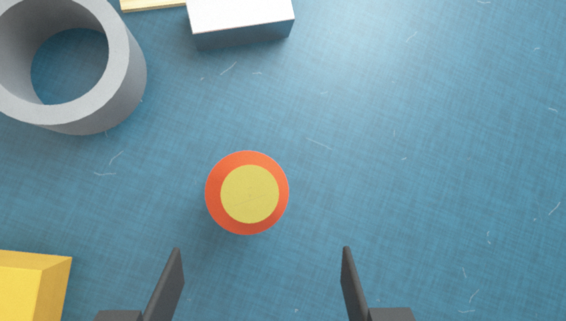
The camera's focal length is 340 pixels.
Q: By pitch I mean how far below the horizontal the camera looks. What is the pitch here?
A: 81 degrees
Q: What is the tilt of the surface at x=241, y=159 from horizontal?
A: 61 degrees
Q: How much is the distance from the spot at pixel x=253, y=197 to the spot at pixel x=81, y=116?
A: 142mm
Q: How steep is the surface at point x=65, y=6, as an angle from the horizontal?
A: 90 degrees
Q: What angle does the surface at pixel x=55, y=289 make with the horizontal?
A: 90 degrees
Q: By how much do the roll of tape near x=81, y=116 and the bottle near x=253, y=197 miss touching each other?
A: 87mm
